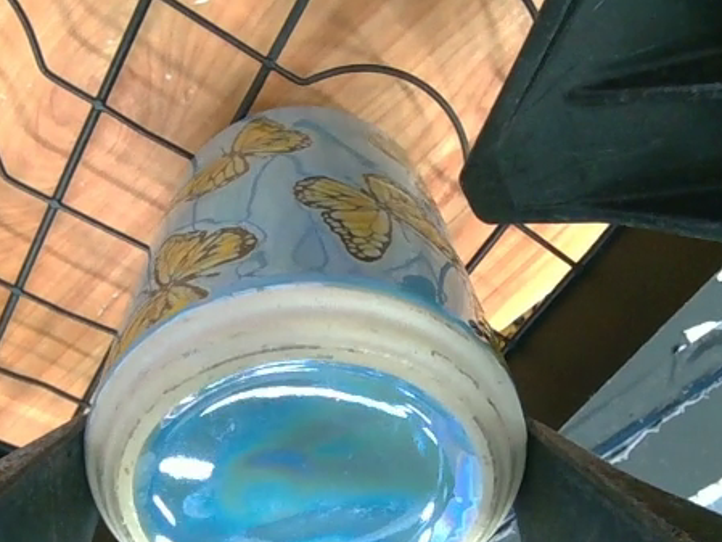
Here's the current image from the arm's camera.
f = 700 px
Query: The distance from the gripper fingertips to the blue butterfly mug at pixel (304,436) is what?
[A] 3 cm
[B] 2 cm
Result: A
